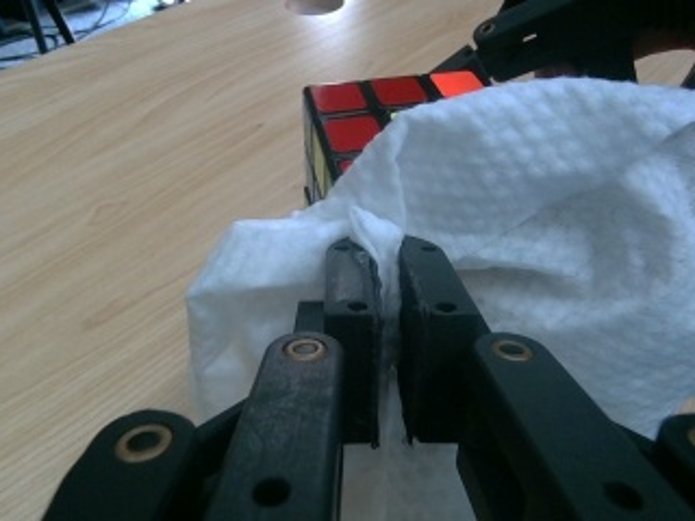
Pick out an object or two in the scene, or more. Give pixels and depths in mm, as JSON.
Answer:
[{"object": "wipe", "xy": [572, 205], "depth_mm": 98}]

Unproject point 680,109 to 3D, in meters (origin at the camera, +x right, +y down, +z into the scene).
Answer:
(0.063, -0.029, 0.090)

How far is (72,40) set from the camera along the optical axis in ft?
3.103

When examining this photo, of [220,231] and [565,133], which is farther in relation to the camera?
[220,231]

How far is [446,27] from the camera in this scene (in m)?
0.359

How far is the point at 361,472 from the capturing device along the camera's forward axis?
91 mm

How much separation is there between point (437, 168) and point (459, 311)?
0.114ft

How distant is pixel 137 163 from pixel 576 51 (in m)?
0.220

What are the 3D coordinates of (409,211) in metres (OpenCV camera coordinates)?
(0.013, -0.010, 0.101)

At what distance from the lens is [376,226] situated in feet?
0.322

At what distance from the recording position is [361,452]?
90 millimetres

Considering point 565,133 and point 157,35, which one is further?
point 157,35

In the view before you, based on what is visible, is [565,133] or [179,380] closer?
[565,133]

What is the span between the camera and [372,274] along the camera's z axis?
9.1cm

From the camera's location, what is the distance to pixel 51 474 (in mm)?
157

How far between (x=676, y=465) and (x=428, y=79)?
0.376 ft

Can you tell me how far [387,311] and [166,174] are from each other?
20.1 cm

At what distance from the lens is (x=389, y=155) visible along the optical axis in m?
0.097
